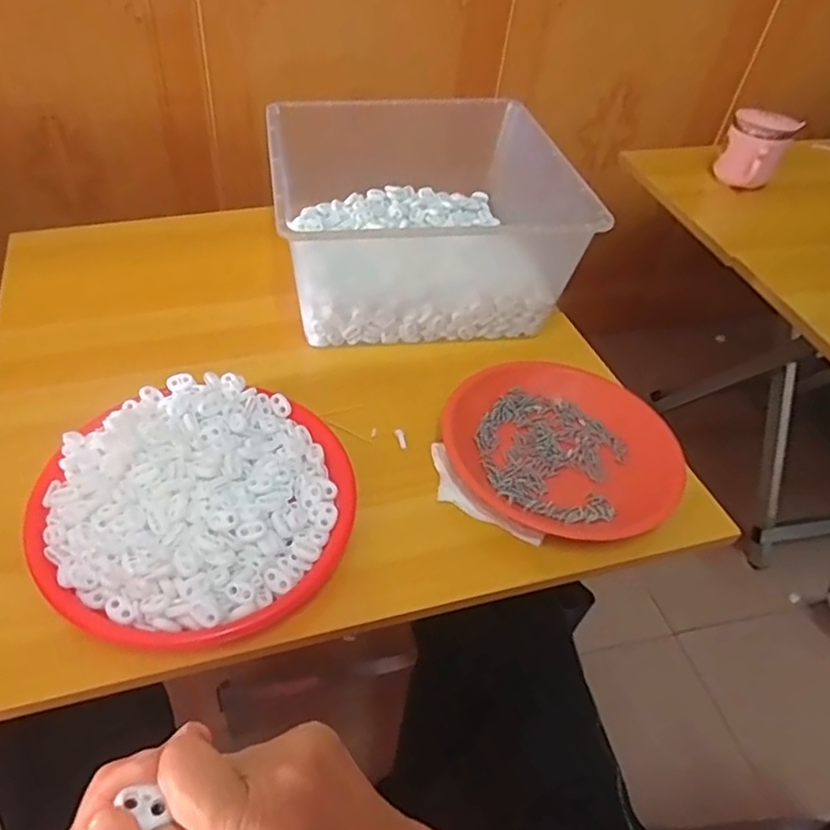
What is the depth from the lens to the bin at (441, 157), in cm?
68.9
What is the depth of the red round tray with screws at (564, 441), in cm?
56.2
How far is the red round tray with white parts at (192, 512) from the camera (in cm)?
50.8
